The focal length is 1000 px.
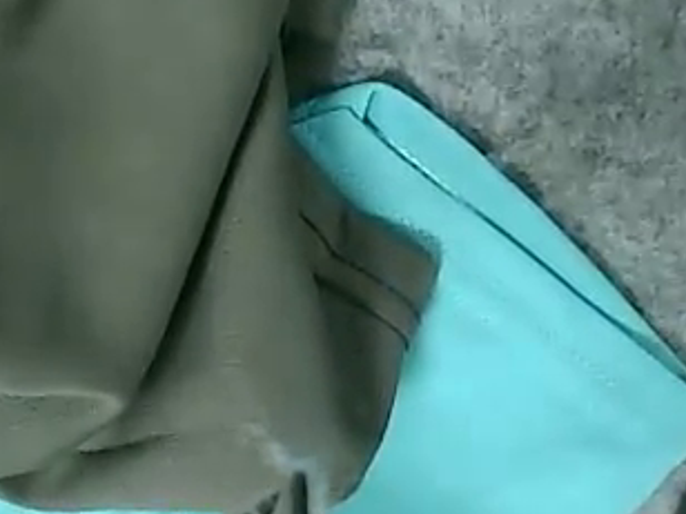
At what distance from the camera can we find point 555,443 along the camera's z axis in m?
0.217

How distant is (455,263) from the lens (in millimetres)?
212

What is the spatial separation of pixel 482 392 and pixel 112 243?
0.292 ft

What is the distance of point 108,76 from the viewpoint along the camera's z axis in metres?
0.169

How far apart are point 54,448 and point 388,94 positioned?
0.094 meters

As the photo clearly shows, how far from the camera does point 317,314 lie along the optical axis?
0.182m

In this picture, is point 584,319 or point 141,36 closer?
point 141,36

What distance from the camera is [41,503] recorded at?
196 millimetres

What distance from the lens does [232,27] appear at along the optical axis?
6.73 inches

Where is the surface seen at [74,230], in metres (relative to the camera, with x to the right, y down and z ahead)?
(-0.044, -0.004, 0.168)

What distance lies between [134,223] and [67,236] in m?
0.011

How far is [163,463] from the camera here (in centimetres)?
18.8

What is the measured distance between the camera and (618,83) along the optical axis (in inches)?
8.23

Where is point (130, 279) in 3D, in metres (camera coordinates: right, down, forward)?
(-0.035, 0.004, 0.170)

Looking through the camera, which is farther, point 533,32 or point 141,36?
point 533,32

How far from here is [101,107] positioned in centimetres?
16.9

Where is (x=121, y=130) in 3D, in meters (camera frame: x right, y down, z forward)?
(-0.036, -0.021, 0.170)

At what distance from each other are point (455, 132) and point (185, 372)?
0.074 meters

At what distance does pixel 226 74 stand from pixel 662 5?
0.093 metres

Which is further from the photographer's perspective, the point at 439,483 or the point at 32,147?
the point at 439,483
